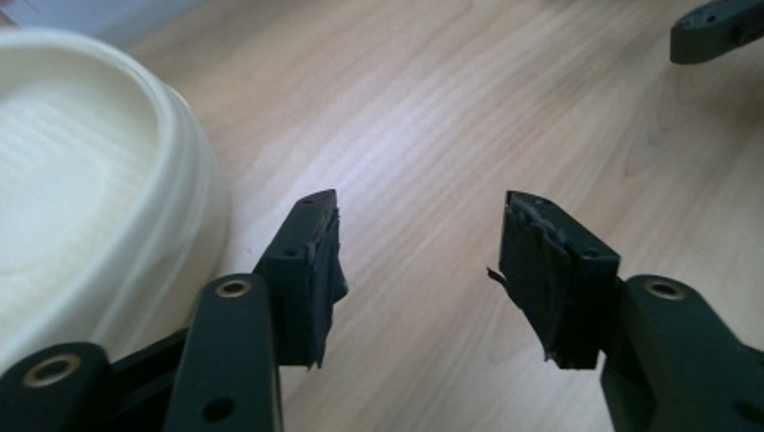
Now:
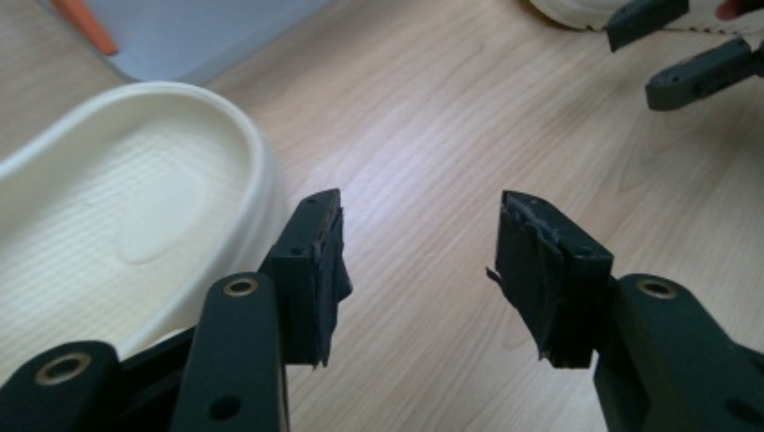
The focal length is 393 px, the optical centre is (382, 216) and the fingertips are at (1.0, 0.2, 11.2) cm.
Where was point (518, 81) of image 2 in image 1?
[511, 47]
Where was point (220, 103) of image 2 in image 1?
[122, 62]
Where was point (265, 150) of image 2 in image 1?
[176, 123]
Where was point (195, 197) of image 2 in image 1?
[97, 184]
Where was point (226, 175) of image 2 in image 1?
[134, 155]
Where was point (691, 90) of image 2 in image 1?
[727, 36]
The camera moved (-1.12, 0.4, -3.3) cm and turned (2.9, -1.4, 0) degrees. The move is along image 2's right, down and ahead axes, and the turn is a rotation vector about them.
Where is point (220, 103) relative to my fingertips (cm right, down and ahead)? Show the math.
In image 1: (122, 62)
Lens distortion: small
With the camera's turn undone = (122, 62) rotated by (-2.9, 1.4, 0) degrees = (140, 87)
Disparity in x = 140 − 220 = -80 px
Pixels from centre = 140 − 382 = -242 px
Depth = (focal length × move right − pixels from centre × move ahead) ÷ disparity = (393 × (-1.12) − (-242) × (-3.3)) ÷ (-80) = (-440.16 − 798.6) ÷ (-80) = -1238.76 ÷ (-80) = 15.5 cm
Right of the camera = (x − centre x) × depth ÷ focal length = (220 − 382) × 15.5 ÷ 393 = -6.4 cm
Down from the camera = (y − centre y) × depth ÷ focal length = (103 − 216) × 15.5 ÷ 393 = -4.5 cm
Offset = (right, down, depth) − fingertips = (-6.4, -4.5, 15.5) − (1.0, 0.2, 11.2) = (-7.4, -4.7, 4.3) cm
Between the fingers? no
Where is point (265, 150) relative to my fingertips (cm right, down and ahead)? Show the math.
In image 1: (176, 123)
Lens distortion: small
With the camera's turn undone = (176, 123) rotated by (-2.9, 1.4, 0) degrees = (190, 145)
Disparity in x = 190 − 265 = -75 px
Pixels from centre = 190 − 382 = -192 px
Depth = (focal length × move right − pixels from centre × move ahead) ÷ disparity = (393 × (-1.12) − (-192) × (-3.3)) ÷ (-75) = (-440.16 − 633.6) ÷ (-75) = -1073.76 ÷ (-75) = 14.3 cm
Right of the camera = (x − centre x) × depth ÷ focal length = (265 − 382) × 14.3 ÷ 393 = -4.3 cm
Down from the camera = (y − centre y) × depth ÷ focal length = (150 − 216) × 14.3 ÷ 393 = -2.4 cm
Offset = (right, down, depth) − fingertips = (-4.3, -2.4, 14.3) − (1.0, 0.2, 11.2) = (-5.3, -2.6, 3.1) cm
Between the fingers? no
